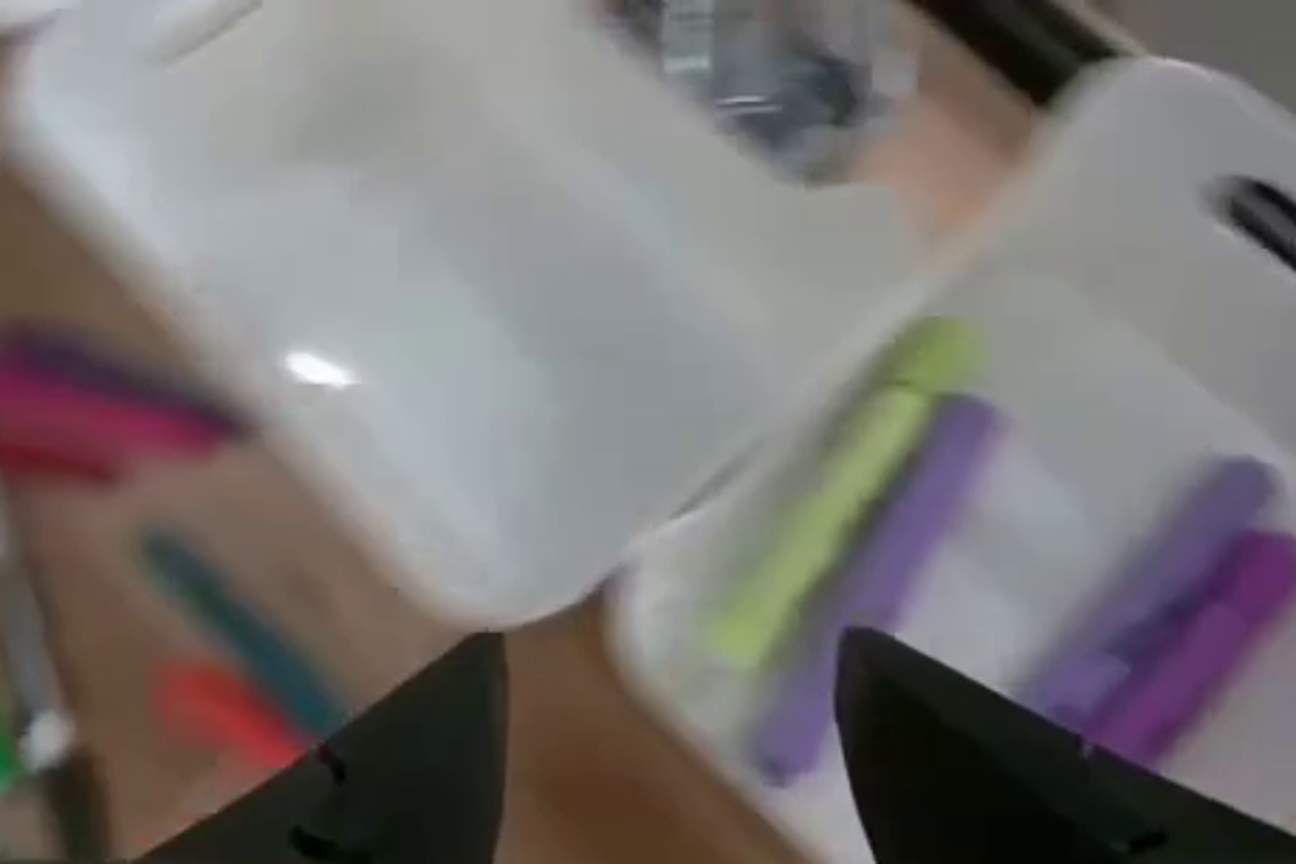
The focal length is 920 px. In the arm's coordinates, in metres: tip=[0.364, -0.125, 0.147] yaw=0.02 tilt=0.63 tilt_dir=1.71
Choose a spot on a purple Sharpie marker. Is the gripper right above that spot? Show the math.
Purple Sharpie marker: pixel (1147, 597)
Going straight down, the gripper lands at: (678, 721)
Gap right in the picture ≈ 0.127 m
Gap up in the picture ≈ 0.031 m
Picture right, in the arm's axes = (cos(yaw), sin(yaw)) = (cos(0.02), sin(0.02)) = (1.000, 0.020)
Picture up, in the arm's axes = (-sin(yaw), cos(yaw)) = (-0.020, 1.000)
Move = gap right × picture right + gap up × picture up = 0.127 × (1.000, 0.020) + 0.031 × (-0.020, 1.000) = (0.126, 0.034) m
Target = tip + move = (0.364, -0.125) + (0.126, 0.034) = (0.490, -0.091) m
Length of the move = √(0.126² + 0.034²) = 0.131 m
Lined up (within 0.02 m)? 0.131 ≥ 0.02, so no
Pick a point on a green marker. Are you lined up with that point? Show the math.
Green marker: pixel (933, 357)
Going straight down, the gripper lands at: (678, 721)
Gap right in the picture ≈ 0.075 m
Gap up in the picture ≈ 0.101 m
Picture right, in the arm's axes = (cos(yaw), sin(yaw)) = (cos(0.02), sin(0.02)) = (1.000, 0.020)
Picture up, in the arm's axes = (-sin(yaw), cos(yaw)) = (-0.020, 1.000)
Move = gap right × picture right + gap up × picture up = 0.075 × (1.000, 0.020) + 0.101 × (-0.020, 1.000) = (0.073, 0.103) m
Target = tip + move = (0.364, -0.125) + (0.073, 0.103) = (0.437, -0.022) m
Length of the move = √(0.073² + 0.103²) = 0.126 m
Lined up (within 0.02 m)? 0.126 ≥ 0.02, so no
